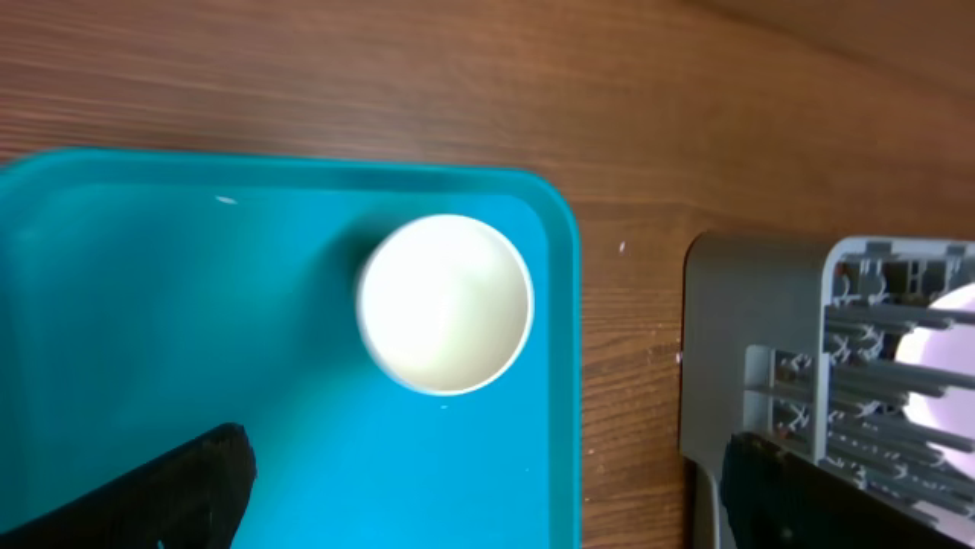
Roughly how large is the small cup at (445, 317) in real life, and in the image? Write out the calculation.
True span ≈ 7.5 cm
Opposite edges: (445, 215), (445, 394)
Apparent span = 394 - 215 = 179 px
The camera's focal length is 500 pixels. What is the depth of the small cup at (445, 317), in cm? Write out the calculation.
Distance from the camera = focal length · true span / apparent span = 500 · 7.5 / 179 = 20.9 cm
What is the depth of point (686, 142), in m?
0.372
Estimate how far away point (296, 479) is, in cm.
26.6
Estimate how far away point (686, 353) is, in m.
0.377
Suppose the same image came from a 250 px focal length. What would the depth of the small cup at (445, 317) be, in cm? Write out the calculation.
Distance from the camera = focal length · true span / apparent span = 250 · 7.5 / 179 = 10.5 cm
